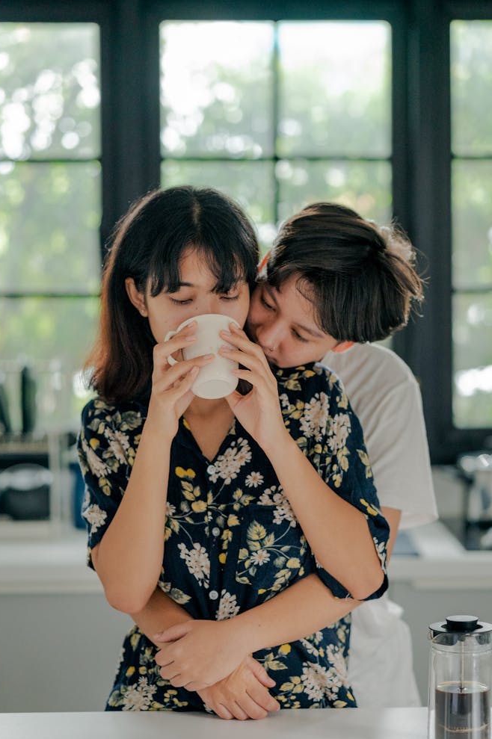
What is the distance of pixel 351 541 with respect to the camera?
1296 millimetres

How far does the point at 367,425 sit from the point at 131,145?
165cm

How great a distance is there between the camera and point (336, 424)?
138 centimetres

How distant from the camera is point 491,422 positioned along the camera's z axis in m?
3.14

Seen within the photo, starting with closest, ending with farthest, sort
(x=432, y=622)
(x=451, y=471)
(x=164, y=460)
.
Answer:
1. (x=164, y=460)
2. (x=432, y=622)
3. (x=451, y=471)

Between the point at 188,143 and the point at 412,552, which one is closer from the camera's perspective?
the point at 412,552

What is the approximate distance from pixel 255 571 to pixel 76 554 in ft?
4.28

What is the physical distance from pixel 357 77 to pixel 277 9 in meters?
0.33

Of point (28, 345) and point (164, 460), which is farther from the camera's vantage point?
point (28, 345)

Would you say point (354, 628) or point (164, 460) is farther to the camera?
point (354, 628)

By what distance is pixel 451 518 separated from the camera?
119 inches

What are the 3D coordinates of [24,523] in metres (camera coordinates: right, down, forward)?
(-0.63, 0.44, 2.73)

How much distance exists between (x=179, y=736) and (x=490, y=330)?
2.23 m

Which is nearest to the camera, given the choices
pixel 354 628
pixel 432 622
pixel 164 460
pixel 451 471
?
pixel 164 460

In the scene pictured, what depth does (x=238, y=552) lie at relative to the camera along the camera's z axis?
1.35 meters

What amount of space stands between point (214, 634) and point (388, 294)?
21.8 inches

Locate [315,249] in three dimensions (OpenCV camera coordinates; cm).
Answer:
(10, -18, 142)

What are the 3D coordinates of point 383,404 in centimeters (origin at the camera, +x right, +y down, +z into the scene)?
(24, 6, 169)

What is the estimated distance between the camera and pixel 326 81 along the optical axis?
10.1 feet

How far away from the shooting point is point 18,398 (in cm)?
305

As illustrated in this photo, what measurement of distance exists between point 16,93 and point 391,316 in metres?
2.04

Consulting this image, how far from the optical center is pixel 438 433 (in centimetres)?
307

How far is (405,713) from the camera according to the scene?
4.04 feet
